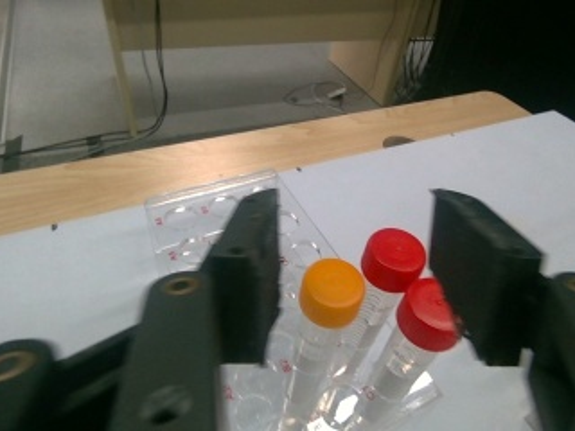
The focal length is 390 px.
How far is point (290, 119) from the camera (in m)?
1.753
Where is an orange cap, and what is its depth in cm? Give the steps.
Location: (333, 281)
Edge pixels: (332, 259), (332, 327)
Size in pixels = 327 - 259 = 68 px
True size: about 2.2 cm
Distance = focal length * true size / size in pixels = 390 * 2.2 / 68 = 12.6 cm
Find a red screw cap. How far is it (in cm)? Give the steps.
Location: (394, 257)
Edge pixels: (383, 290), (403, 230)
Size in pixels = sqrt((403 - 383)^2 + (290 - 230)^2) = 63 px
True size: about 2.2 cm
Distance = focal length * true size / size in pixels = 390 * 2.2 / 63 = 13.6 cm
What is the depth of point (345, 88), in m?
2.031
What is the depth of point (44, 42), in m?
2.037
